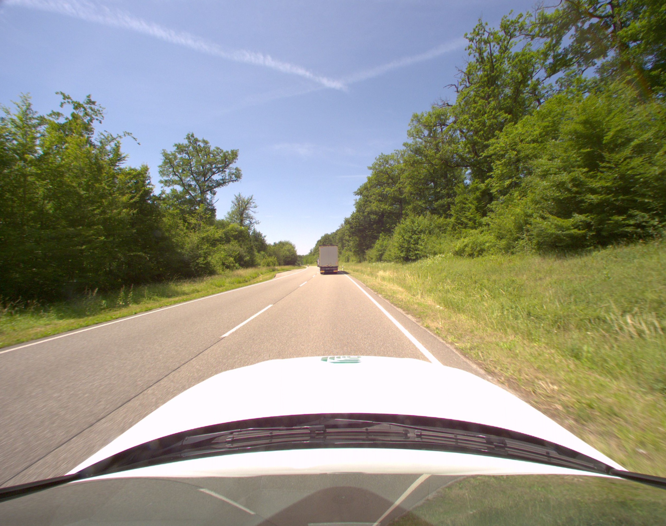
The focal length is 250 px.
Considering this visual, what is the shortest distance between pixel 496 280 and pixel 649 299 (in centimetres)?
508

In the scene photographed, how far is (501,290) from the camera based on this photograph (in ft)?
29.5

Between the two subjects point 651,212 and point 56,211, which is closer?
point 651,212

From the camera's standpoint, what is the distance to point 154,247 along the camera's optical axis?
1936 centimetres

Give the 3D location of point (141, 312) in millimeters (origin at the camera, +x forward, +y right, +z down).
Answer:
(8574, -6753, 1744)

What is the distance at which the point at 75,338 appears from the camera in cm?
537

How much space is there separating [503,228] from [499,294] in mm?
6762

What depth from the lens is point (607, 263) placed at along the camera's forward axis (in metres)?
7.14

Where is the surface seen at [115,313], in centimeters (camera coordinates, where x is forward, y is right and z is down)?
(836, -746, 174)

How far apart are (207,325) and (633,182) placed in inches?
546

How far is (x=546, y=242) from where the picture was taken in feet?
36.1

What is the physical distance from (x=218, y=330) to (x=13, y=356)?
129 inches

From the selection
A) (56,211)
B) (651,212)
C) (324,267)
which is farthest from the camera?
(324,267)

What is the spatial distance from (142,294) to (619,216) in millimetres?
20431

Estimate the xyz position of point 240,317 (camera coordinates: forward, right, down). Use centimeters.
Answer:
(723, -281, 160)

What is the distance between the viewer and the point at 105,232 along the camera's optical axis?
15.2 metres

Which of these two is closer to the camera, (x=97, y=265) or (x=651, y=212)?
(x=651, y=212)

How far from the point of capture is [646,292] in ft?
16.3

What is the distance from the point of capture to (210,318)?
23.8 feet

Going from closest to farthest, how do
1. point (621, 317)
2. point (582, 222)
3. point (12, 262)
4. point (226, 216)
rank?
1. point (621, 317)
2. point (582, 222)
3. point (12, 262)
4. point (226, 216)

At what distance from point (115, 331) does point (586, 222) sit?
15313mm

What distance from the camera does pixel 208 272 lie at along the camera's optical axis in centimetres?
2989

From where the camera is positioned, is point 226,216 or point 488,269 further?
point 226,216
